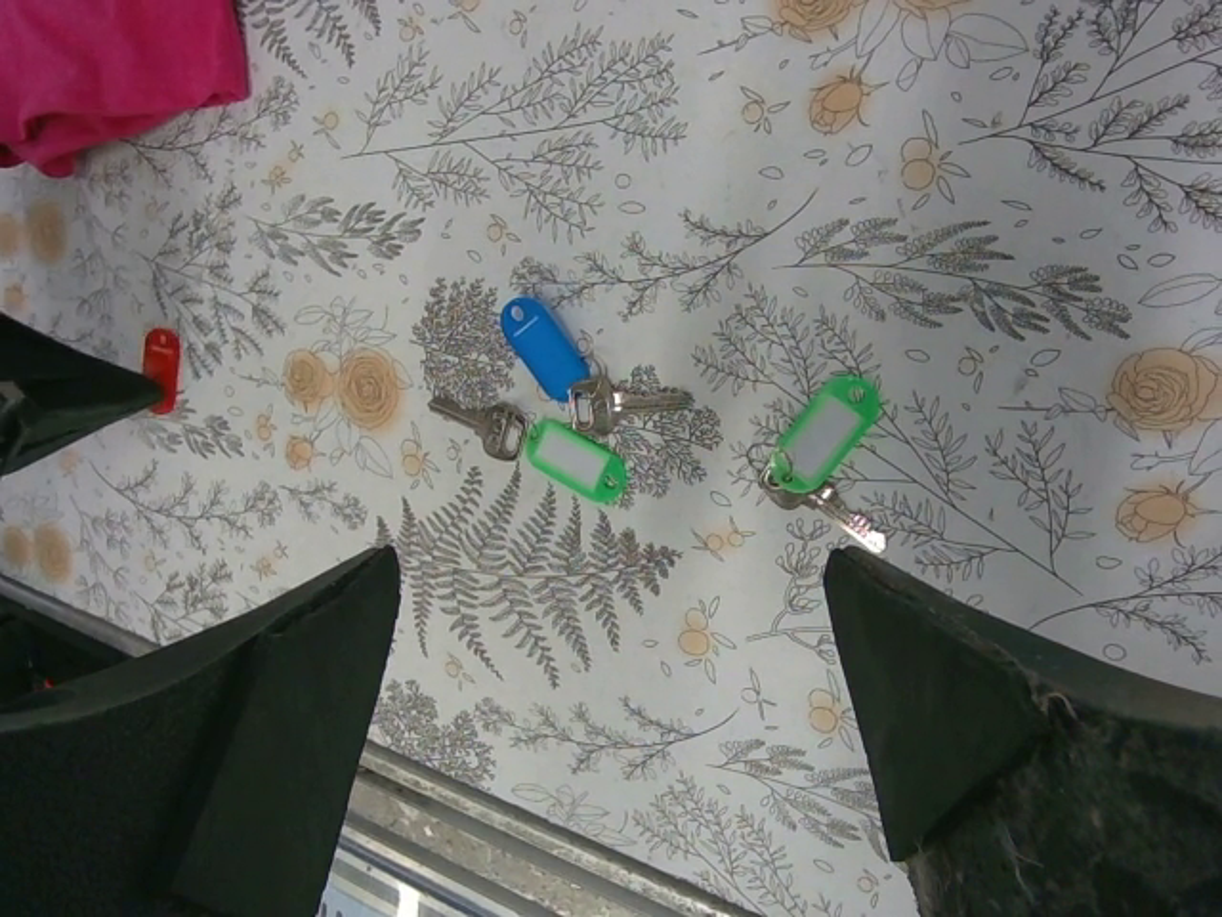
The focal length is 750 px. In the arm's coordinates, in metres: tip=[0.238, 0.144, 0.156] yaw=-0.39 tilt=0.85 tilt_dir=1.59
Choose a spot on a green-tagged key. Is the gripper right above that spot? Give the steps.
Green-tagged key: at (842, 411)
Going straight down, the gripper lands at: (780, 477)
Offset right in the image: about 0.022 m
Offset up in the image: about 0.024 m
Image right, in the arm's axes = (cos(yaw), sin(yaw)) = (cos(-0.39), sin(-0.39)) = (0.925, -0.380)
Image up, in the arm's axes = (-sin(yaw), cos(yaw)) = (0.380, 0.925)
Move = offset right * image right + offset up * image up = 0.022 * (0.925, -0.380) + 0.024 * (0.380, 0.925) = (0.029, 0.014) m
New position = tip + move = (0.238, 0.144) + (0.029, 0.014) = (0.267, 0.158) m
Distance to move = sqrt(0.029^2 + 0.014^2) = 0.032 m
Lined up (within 0.02 m)? 0.032 >= 0.02, so no
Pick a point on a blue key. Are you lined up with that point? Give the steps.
Blue key: at (537, 339)
Going straight down, the gripper lands at: (780, 477)
Offset right in the image: about -0.097 m
Offset up in the image: about 0.053 m
Image right, in the arm's axes = (cos(yaw), sin(yaw)) = (cos(-0.39), sin(-0.39)) = (0.925, -0.380)
Image up, in the arm's axes = (-sin(yaw), cos(yaw)) = (0.380, 0.925)
Move = offset right * image right + offset up * image up = -0.097 * (0.925, -0.380) + 0.053 * (0.380, 0.925) = (-0.070, 0.086) m
New position = tip + move = (0.238, 0.144) + (-0.070, 0.086) = (0.168, 0.230) m
Distance to move = sqrt((-0.070)^2 + 0.086^2) = 0.111 m
Lined up (within 0.02 m)? 0.111 >= 0.02, so no
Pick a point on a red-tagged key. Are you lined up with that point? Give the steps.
Red-tagged key: at (163, 348)
Going straight down, the gripper lands at: (780, 477)
Offset right in the image: about -0.341 m
Offset up in the image: about 0.056 m
Image right, in the arm's axes = (cos(yaw), sin(yaw)) = (cos(-0.39), sin(-0.39)) = (0.925, -0.380)
Image up, in the arm's axes = (-sin(yaw), cos(yaw)) = (0.380, 0.925)
Move = offset right * image right + offset up * image up = -0.341 * (0.925, -0.380) + 0.056 * (0.380, 0.925) = (-0.294, 0.181) m
New position = tip + move = (0.238, 0.144) + (-0.294, 0.181) = (-0.056, 0.325) m
Distance to move = sqrt((-0.294)^2 + 0.181^2) = 0.345 m
Lined up (within 0.02 m)? 0.345 >= 0.02, so no
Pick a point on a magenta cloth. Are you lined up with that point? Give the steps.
Magenta cloth: at (96, 71)
Going straight down, the gripper lands at: (780, 477)
Offset right in the image: about -0.340 m
Offset up in the image: about 0.192 m
Image right, in the arm's axes = (cos(yaw), sin(yaw)) = (cos(-0.39), sin(-0.39)) = (0.925, -0.380)
Image up, in the arm's axes = (-sin(yaw), cos(yaw)) = (0.380, 0.925)
Move = offset right * image right + offset up * image up = -0.340 * (0.925, -0.380) + 0.192 * (0.380, 0.925) = (-0.242, 0.307) m
New position = tip + move = (0.238, 0.144) + (-0.242, 0.307) = (-0.004, 0.451) m
Distance to move = sqrt((-0.242)^2 + 0.307^2) = 0.391 m
Lined up (within 0.02 m)? 0.391 >= 0.02, so no
